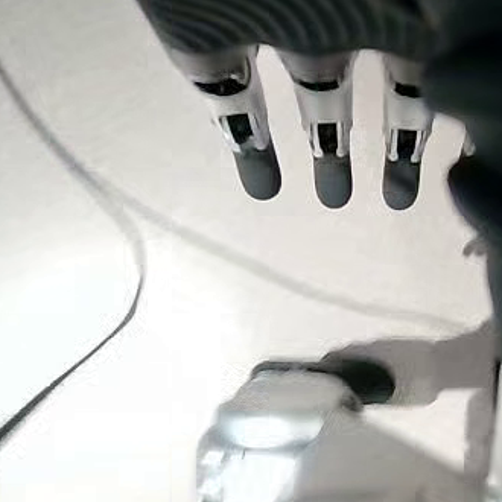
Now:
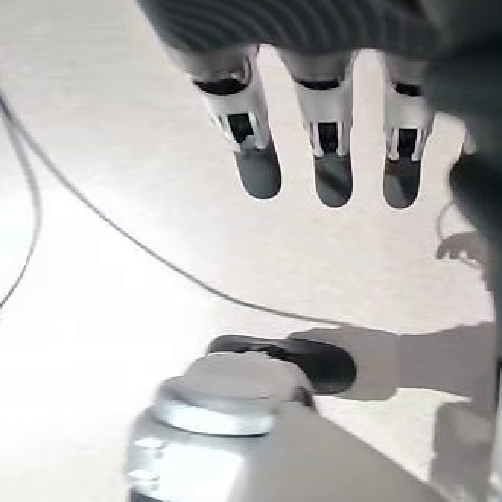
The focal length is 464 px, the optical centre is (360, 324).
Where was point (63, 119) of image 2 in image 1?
[95, 183]
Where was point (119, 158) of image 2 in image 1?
[149, 211]
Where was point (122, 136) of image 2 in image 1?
[149, 190]
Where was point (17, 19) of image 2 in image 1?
[44, 99]
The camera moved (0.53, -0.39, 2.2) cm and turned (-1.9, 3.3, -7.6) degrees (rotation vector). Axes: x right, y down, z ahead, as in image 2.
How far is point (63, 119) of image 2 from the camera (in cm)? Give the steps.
Match in image 1: (95, 183)
Lens distortion: too large to triangulate
Depth ≈ 60.1 cm
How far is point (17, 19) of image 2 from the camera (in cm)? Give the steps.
Match in image 1: (44, 99)
Lens distortion: too large to triangulate
Depth ≈ 59.4 cm
